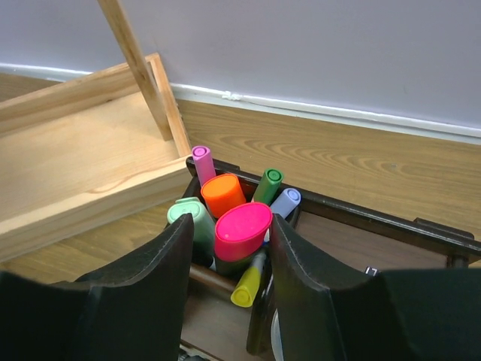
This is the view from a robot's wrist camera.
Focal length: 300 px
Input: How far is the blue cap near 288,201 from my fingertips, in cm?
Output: 5.4 centimetres
